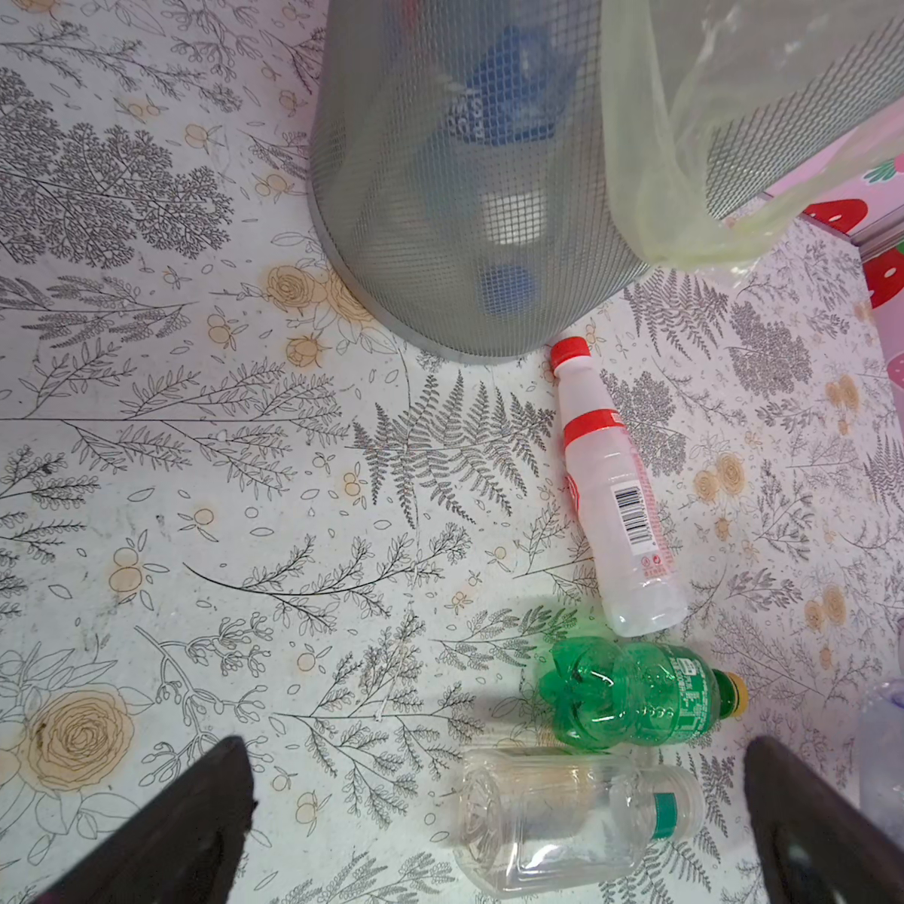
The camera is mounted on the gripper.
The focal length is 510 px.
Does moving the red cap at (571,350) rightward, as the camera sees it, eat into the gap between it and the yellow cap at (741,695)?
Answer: yes
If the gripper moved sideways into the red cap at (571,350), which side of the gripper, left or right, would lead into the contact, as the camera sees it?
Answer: right
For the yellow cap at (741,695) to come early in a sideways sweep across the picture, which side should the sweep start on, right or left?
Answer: right
